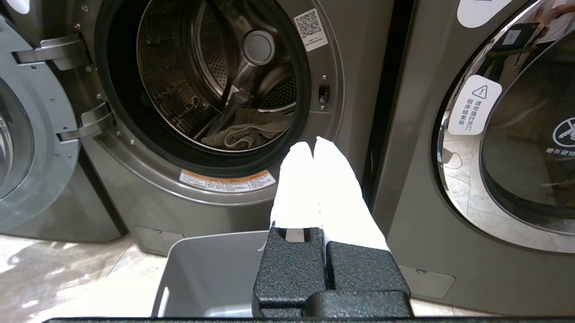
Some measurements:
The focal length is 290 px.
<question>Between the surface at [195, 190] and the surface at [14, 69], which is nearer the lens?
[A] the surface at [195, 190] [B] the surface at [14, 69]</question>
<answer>[B]</answer>
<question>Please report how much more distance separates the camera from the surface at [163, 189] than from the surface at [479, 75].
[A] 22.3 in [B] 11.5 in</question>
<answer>[B]</answer>
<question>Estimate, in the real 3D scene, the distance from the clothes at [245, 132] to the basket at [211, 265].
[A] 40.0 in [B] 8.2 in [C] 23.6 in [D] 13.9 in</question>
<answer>[D]</answer>
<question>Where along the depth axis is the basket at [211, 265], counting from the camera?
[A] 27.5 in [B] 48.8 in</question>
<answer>[A]</answer>
